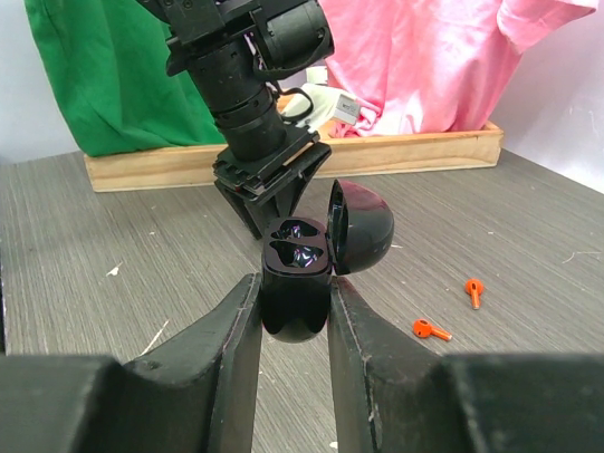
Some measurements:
Between point column 123, row 258 and the charging case near column 358, row 228, which is further from where the shot was taken?
point column 123, row 258

How far is point column 420, row 285 from where the picture was taken?
42.9 centimeters

At what distance from the camera does point column 377, row 364 appear?
7.4 centimeters

I'm trying to tell which is farther from the camera, point column 289, row 177 or point column 327, row 369.
point column 289, row 177

Depth to point column 463, row 272, please.
44.7 centimeters

Depth to point column 306, row 195, please.
57.0 centimeters

